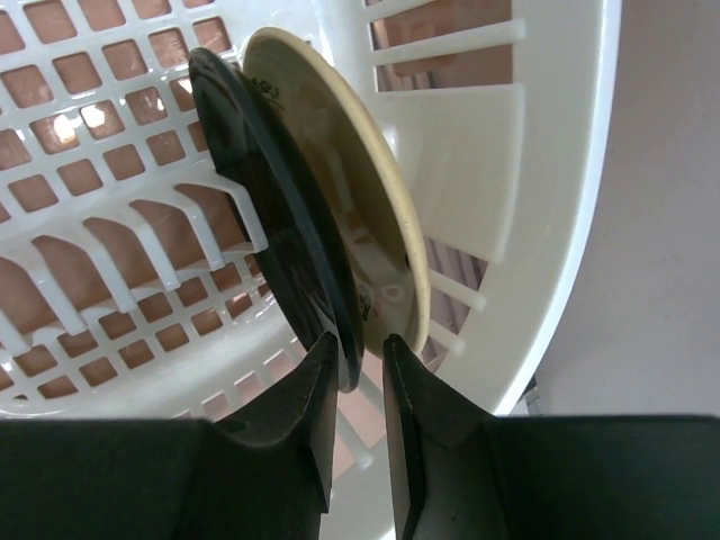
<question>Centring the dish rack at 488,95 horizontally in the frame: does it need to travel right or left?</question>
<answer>Left</answer>
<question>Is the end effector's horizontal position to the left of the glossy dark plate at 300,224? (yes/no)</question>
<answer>No</answer>
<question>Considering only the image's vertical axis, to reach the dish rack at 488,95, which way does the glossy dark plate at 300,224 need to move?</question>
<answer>Up</answer>
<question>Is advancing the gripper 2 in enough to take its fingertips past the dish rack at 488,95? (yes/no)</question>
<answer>No</answer>
